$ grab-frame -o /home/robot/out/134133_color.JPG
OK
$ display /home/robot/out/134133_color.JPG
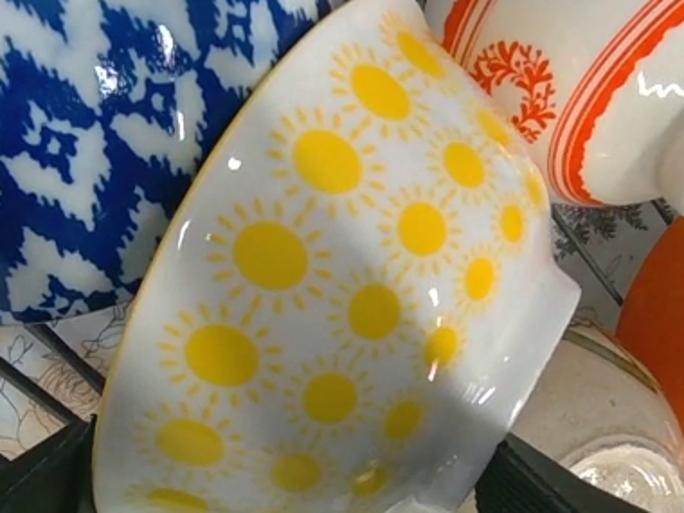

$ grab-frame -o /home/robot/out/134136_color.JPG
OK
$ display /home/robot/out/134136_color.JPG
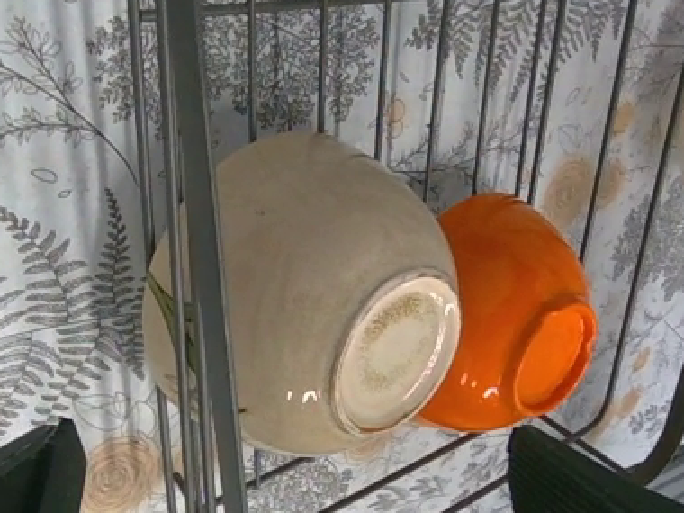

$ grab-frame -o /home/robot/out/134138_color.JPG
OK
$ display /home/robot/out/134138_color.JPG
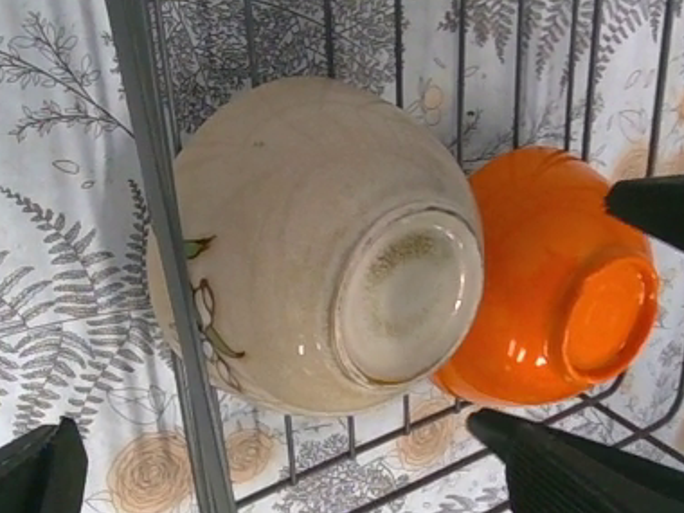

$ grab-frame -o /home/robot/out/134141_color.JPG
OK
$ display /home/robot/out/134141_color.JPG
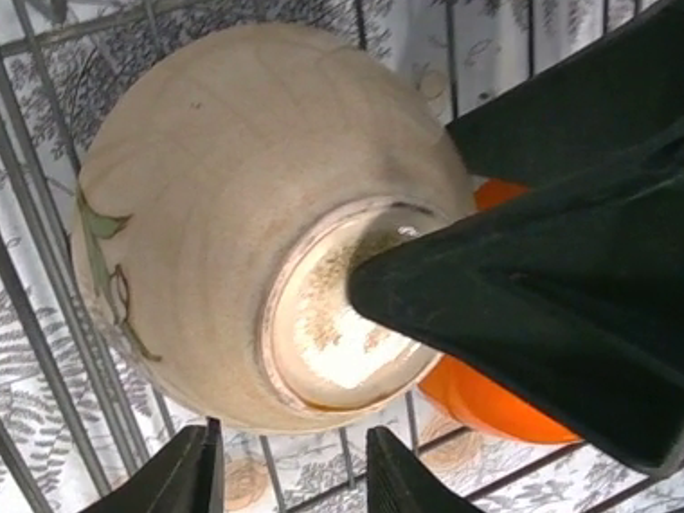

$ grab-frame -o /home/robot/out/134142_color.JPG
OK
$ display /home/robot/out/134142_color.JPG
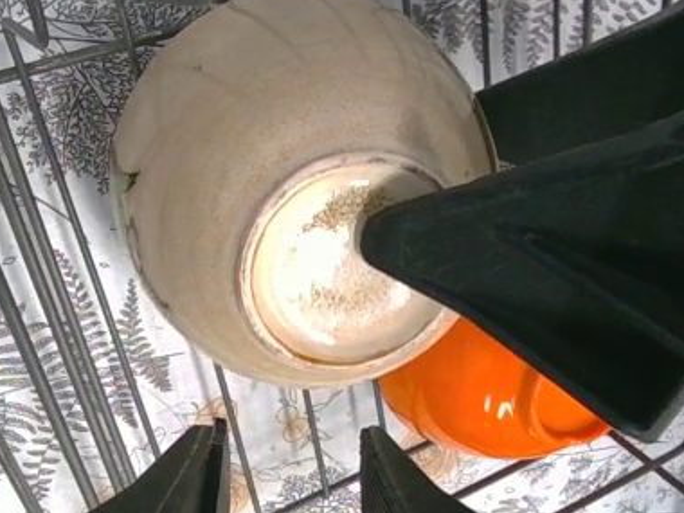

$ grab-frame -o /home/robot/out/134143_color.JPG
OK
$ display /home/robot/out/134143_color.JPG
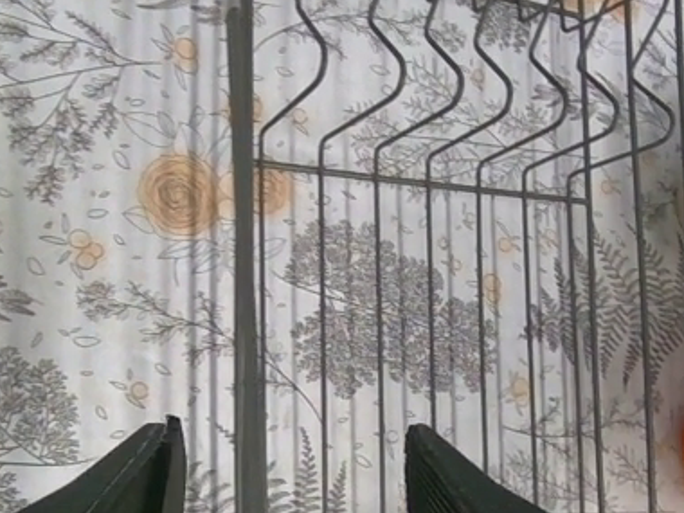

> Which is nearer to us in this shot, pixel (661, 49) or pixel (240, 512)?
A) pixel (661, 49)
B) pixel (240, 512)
B
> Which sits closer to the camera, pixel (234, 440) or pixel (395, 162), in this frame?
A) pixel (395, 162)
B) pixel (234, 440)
B
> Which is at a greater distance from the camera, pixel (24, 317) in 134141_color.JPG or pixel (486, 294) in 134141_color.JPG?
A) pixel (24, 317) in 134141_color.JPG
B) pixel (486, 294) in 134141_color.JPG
A
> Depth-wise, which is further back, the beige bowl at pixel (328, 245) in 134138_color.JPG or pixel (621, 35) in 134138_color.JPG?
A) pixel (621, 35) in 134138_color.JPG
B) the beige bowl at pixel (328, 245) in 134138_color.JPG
A
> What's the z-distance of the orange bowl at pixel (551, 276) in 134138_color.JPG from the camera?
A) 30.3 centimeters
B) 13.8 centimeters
A
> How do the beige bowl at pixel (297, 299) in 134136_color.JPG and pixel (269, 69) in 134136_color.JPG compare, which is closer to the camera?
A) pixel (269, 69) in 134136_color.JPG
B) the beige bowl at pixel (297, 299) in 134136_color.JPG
B
